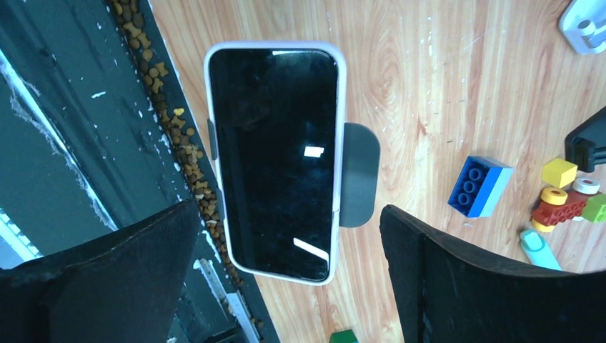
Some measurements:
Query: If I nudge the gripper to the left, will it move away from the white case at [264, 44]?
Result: No
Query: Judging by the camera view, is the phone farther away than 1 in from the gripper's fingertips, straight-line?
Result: Yes
